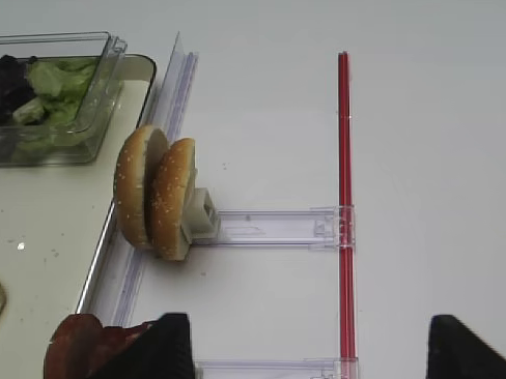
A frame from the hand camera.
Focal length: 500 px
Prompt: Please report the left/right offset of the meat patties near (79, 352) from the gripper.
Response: Best guess: 13.2 cm left.

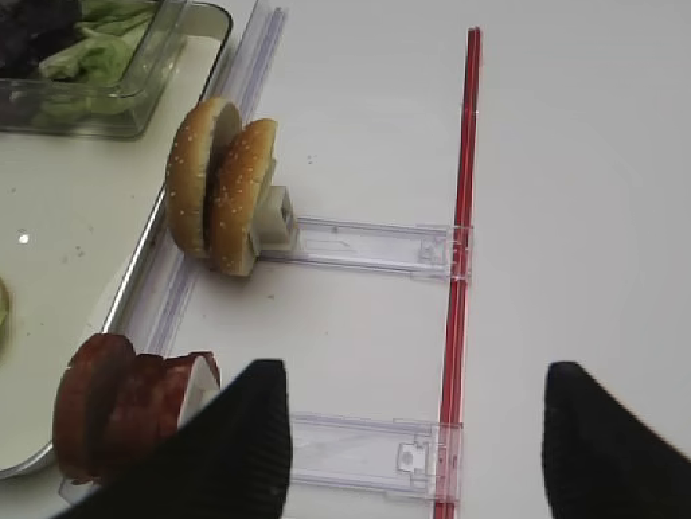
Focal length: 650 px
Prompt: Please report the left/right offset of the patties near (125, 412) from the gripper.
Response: Best guess: 12.6 cm left.

